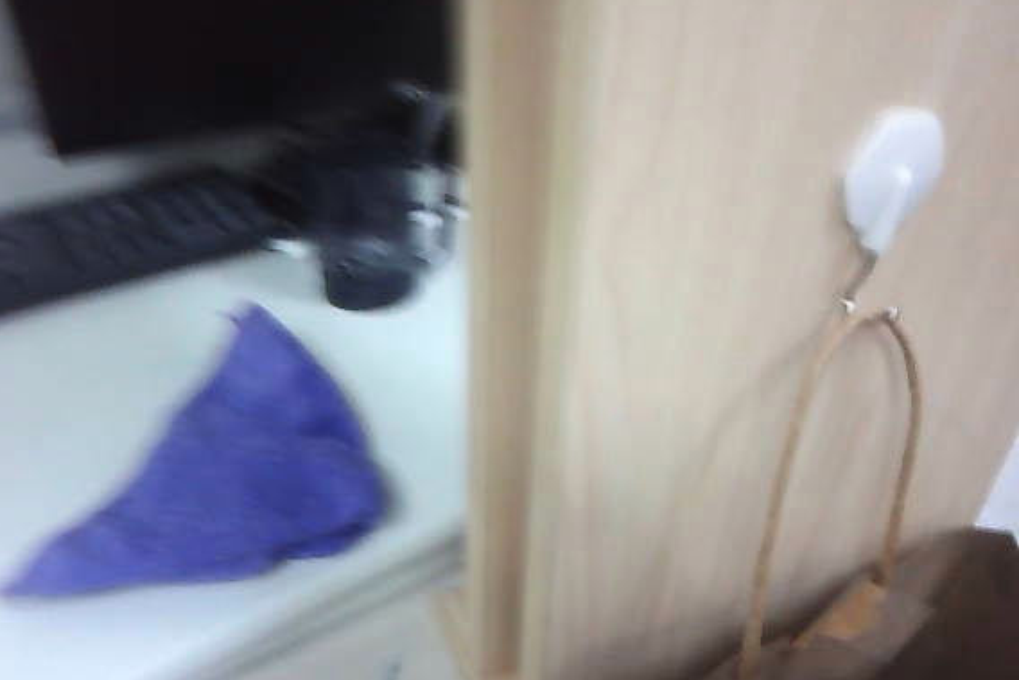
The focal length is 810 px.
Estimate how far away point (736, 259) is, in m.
0.204
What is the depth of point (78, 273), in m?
0.554
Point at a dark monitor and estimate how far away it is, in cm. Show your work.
Pixel: (144, 51)
Edges: (27, 57), (449, 57)
Size in pixels = 449 − 27 = 422 px
Physical size ≈ 30.5 cm
Depth = focal length × physical size ÷ size in pixels = 810 × 30.5 ÷ 422 = 58.5 cm
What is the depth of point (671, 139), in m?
0.179
